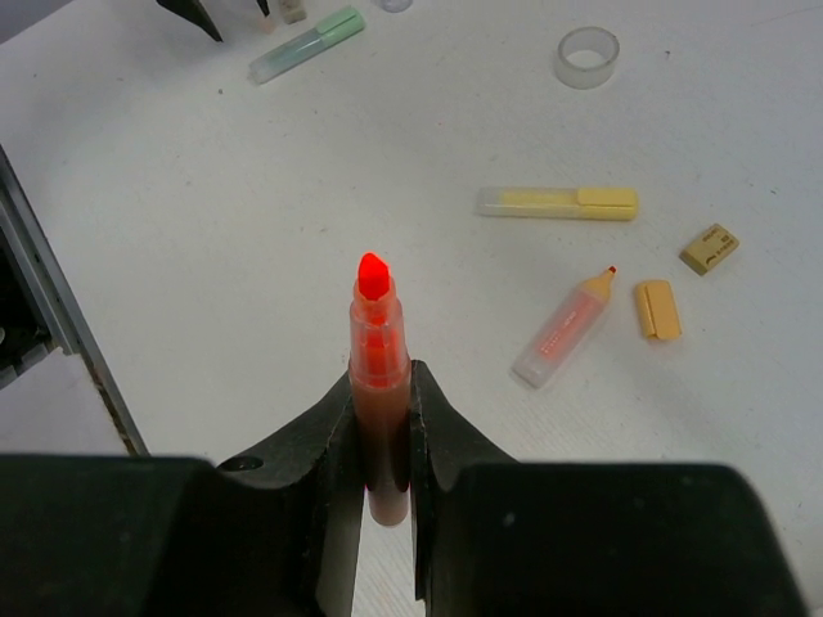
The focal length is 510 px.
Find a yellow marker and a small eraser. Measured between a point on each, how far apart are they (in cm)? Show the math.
Yellow marker: at (596, 205), depth ~ 37.0 cm
Small eraser: at (715, 243), depth ~ 35.1 cm
Offset across the image ~ 8.4 cm
Depth offset = 37.0 - 35.1 = 1.9 cm
Distance = sqrt(offset across the image**2 + depth offset**2) = sqrt(8.4**2 + 1.9**2) = 8.6 cm
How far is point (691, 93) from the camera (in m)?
0.410
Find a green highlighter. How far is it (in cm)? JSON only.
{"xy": [341, 25], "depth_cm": 47.4}
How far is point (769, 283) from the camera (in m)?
0.347
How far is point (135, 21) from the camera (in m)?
0.541
